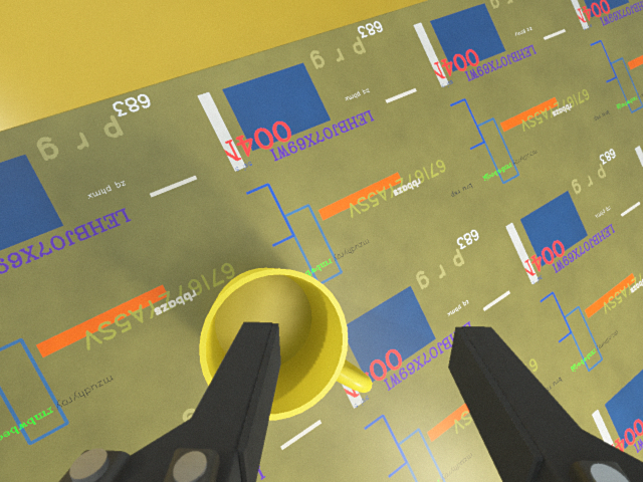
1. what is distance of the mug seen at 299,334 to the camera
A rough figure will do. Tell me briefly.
It's about 25 cm away.
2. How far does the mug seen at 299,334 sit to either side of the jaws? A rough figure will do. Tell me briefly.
Maybe 3 cm to the left.
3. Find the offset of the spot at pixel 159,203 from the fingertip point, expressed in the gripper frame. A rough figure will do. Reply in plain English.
To get to the spot at pixel 159,203: 13 cm to the left, 0 cm up and 15 cm forward.
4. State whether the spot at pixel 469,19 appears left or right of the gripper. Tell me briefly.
Hmm, right.
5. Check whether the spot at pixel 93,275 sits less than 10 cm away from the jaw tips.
Nope.
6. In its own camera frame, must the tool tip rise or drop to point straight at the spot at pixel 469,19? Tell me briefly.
Nudge it up.
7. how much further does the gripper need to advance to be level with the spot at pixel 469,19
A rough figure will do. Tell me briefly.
Roughly 31 cm.
